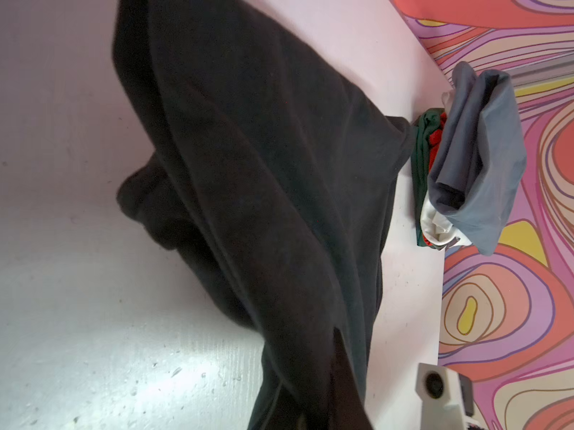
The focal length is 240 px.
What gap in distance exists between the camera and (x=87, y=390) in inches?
5.24

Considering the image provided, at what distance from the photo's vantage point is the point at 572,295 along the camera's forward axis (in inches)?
16.68

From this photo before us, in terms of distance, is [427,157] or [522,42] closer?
[427,157]

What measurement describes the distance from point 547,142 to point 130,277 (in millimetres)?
729

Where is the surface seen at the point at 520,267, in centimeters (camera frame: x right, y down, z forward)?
(51.0, 10.7, 48.3)

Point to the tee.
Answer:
[260, 167]

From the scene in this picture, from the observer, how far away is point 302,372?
71 mm

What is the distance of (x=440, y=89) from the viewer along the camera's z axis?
45.3cm

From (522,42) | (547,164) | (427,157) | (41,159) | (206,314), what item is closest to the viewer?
(41,159)

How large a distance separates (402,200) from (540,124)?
1.328ft

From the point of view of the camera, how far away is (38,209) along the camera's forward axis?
0.117m

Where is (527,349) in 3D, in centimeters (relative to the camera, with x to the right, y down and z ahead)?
(51.5, 26.8, 47.3)

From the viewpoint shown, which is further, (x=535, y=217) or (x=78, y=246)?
(x=535, y=217)

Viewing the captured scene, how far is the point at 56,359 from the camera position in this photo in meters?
0.125

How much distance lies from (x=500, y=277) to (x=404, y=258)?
1.057ft

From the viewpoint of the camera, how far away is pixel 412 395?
0.447 meters

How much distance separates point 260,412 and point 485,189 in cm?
33.8

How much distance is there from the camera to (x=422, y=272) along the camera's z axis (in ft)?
1.477
